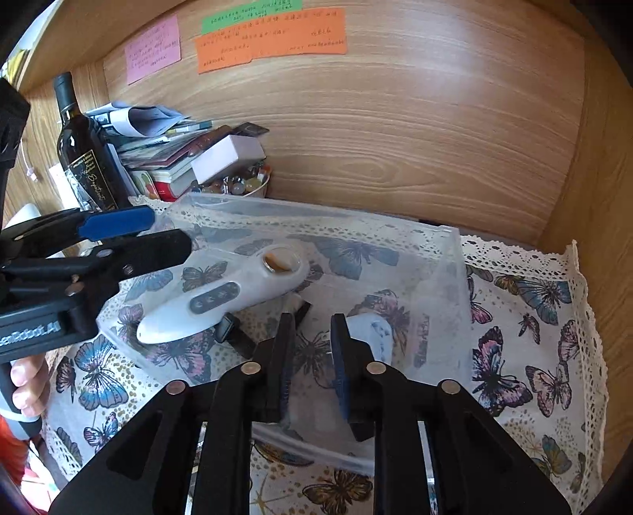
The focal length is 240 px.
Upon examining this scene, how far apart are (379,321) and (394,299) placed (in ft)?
0.235

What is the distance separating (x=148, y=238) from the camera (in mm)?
99

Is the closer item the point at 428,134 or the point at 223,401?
the point at 223,401

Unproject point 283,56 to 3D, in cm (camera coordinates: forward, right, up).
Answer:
(21.3, -3.2, 24.6)

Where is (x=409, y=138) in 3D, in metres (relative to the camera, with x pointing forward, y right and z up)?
(0.246, 0.118, 0.147)

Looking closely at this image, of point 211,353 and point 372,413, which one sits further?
point 211,353

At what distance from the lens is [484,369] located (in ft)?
0.481

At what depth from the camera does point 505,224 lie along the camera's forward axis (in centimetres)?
26.3

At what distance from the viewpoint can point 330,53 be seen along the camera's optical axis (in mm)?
199

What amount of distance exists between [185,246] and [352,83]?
24.8 cm

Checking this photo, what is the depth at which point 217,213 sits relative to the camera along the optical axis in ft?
0.877

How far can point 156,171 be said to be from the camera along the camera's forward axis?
0.252 metres

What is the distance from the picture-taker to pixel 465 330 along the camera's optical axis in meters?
0.102

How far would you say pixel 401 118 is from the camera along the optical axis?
0.233 metres

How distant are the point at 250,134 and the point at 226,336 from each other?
0.250 metres

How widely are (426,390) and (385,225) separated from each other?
20.8 centimetres

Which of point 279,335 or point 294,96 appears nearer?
point 279,335
